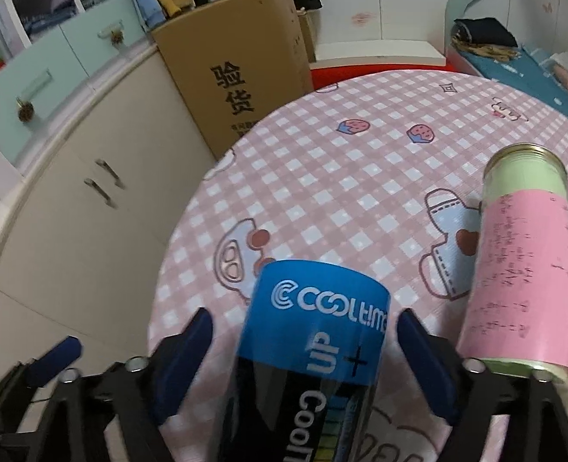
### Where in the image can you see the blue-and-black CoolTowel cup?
303,374

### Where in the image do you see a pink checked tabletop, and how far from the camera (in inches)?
346,185, 8.0 inches

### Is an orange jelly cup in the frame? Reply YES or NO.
NO.

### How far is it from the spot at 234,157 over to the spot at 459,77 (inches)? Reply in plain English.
The actual distance between the spot at 234,157 and the spot at 459,77 is close to 12.5 inches.

